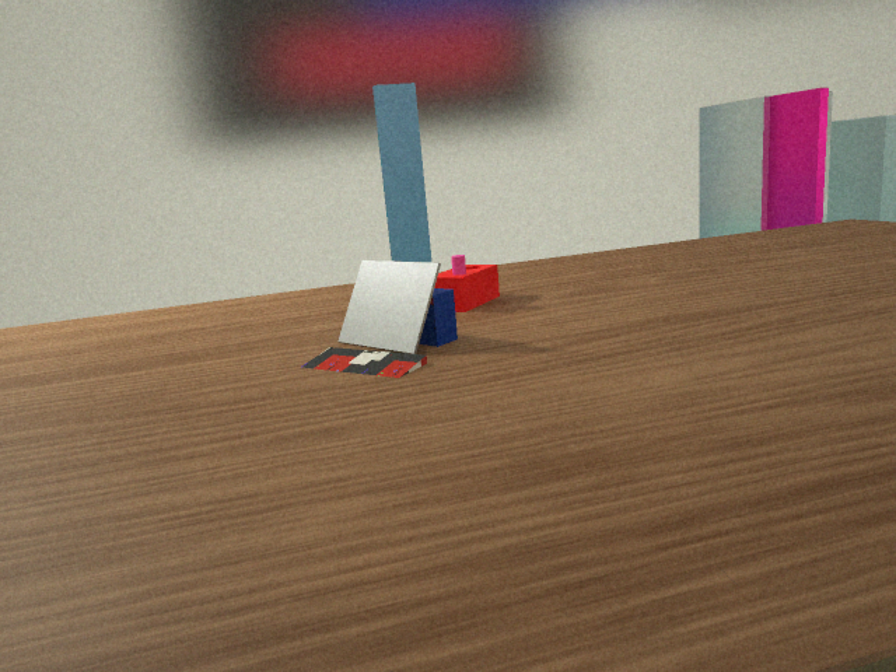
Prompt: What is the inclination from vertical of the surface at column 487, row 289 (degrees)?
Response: 0 degrees

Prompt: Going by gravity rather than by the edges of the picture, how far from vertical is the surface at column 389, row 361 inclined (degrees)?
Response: 80 degrees

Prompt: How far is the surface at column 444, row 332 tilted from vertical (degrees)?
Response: 0 degrees

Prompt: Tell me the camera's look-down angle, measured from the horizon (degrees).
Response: 14 degrees

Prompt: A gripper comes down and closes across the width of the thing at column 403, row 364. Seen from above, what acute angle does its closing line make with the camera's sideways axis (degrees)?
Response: 57 degrees

